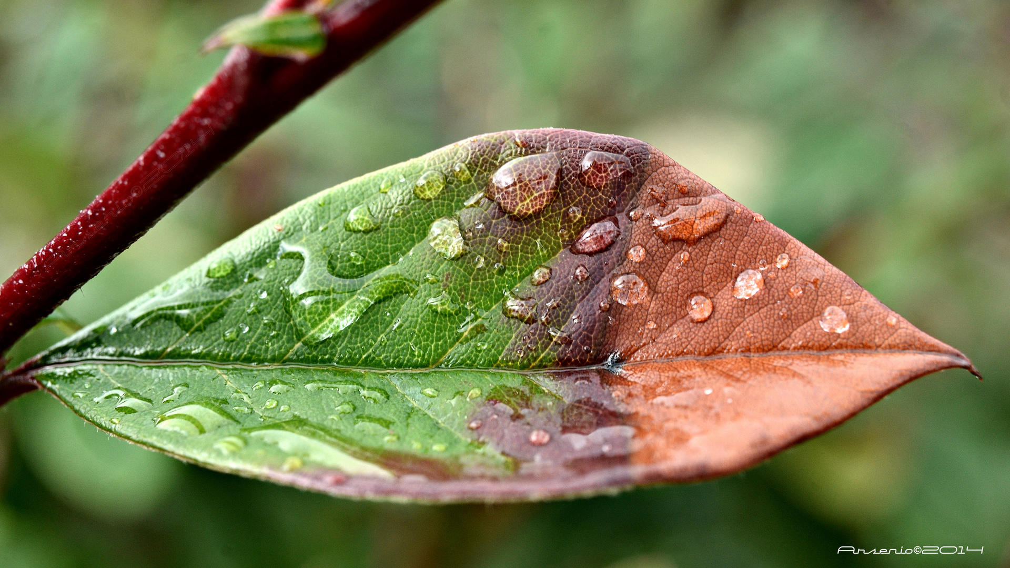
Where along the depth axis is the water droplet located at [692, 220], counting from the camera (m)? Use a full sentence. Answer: Seen from the camera, the water droplet located at [692, 220] lies at a depth of 0.042 m.
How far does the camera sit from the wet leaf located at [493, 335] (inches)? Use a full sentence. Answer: Measured from the camera, the wet leaf located at [493, 335] is 1.7 in away.
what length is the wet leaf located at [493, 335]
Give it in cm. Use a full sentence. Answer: Taking its longest dimension, the wet leaf located at [493, 335] measures about 4.9 cm.
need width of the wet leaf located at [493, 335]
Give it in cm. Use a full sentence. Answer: Side to side, the width of the wet leaf located at [493, 335] is about 1.9 cm.
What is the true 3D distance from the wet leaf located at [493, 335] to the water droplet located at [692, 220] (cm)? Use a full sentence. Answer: The distance of the wet leaf located at [493, 335] from the water droplet located at [692, 220] is about 1.2 cm.
